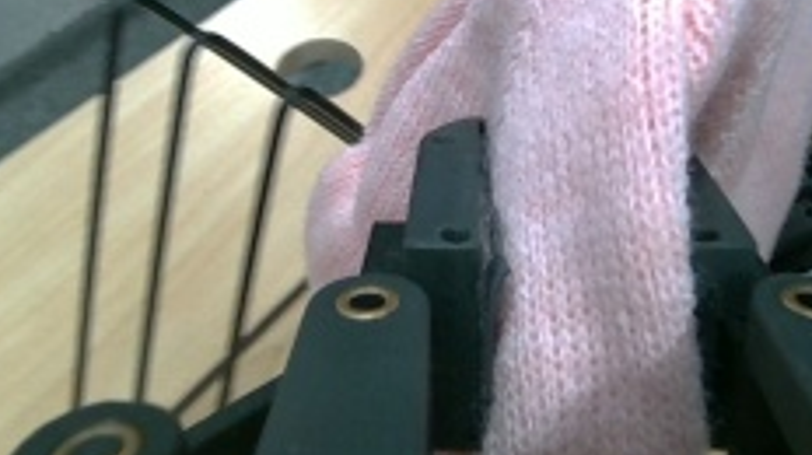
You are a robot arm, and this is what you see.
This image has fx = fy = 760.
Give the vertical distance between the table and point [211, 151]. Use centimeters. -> 0.0 cm
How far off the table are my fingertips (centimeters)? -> 20.6 cm
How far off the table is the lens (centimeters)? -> 29.6 cm
